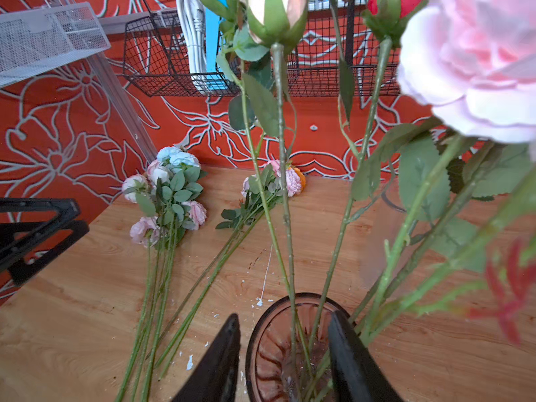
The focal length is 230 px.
If a zoomed-in crop is centered on the vase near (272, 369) and I want it on the pink peony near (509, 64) instead, which way do I slide the crop, left or right?
right
For someone standing behind the camera and facing the same way, is the pink peony to their left or right of the vase?
right
Moving straight from the camera at a steady speed, which of the pink peony or the vase would be reached sooner?
the pink peony
Suppose the vase and the pink peony traded spots. Would the vase then be farther from the camera than the pink peony?
no
